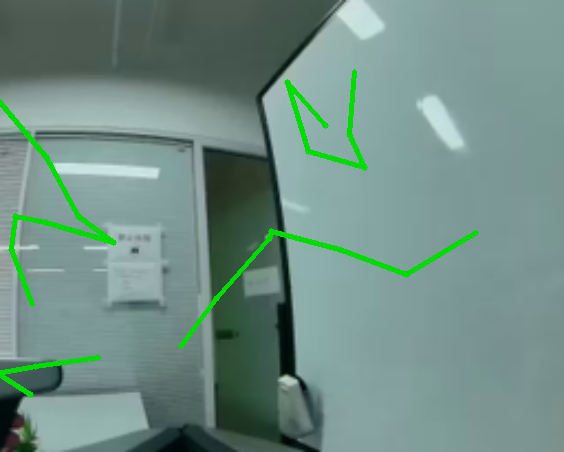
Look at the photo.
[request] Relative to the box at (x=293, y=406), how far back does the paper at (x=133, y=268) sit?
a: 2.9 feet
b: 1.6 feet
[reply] a
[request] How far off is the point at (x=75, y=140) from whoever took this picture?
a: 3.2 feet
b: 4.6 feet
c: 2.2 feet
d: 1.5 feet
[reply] b
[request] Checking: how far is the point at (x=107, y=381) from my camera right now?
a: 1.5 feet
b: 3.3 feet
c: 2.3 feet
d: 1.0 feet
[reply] b
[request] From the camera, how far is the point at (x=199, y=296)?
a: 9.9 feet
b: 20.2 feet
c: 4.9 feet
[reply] c
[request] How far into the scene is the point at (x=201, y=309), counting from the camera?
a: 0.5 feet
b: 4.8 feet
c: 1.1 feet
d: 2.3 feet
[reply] b
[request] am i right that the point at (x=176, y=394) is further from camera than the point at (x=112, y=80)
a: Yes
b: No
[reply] b
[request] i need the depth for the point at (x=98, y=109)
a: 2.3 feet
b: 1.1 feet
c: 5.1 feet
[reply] c
